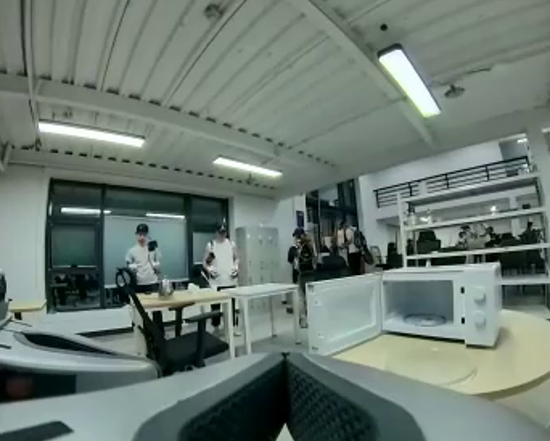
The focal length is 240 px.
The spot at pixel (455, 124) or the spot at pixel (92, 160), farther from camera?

The spot at pixel (92, 160)

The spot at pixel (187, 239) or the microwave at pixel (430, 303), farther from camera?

The spot at pixel (187, 239)

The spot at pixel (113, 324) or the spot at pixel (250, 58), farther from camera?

The spot at pixel (113, 324)

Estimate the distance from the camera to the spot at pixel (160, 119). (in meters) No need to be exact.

2.6 meters

